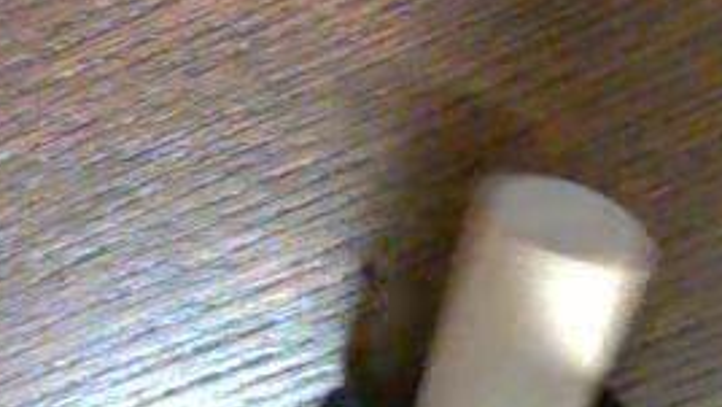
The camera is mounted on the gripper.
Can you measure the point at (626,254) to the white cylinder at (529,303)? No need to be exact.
approximately 1 centimeter
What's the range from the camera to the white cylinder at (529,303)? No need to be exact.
approximately 8 centimeters
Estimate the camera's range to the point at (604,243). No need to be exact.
approximately 8 centimeters
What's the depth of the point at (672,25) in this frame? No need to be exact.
approximately 8 centimeters
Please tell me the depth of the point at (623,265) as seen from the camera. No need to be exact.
approximately 8 centimeters
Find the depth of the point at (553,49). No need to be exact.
approximately 8 centimeters
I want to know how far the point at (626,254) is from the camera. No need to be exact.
approximately 8 centimeters
